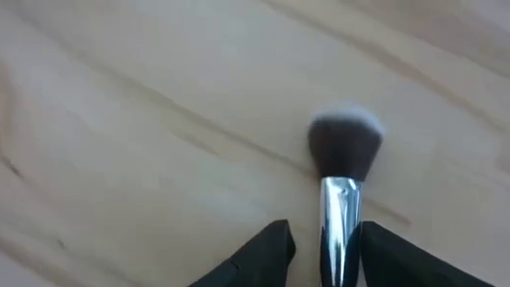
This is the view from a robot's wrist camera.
Before approaching the brush at (342, 185), the arm must first move 1 centimeter to the right and 2 centimeters up.
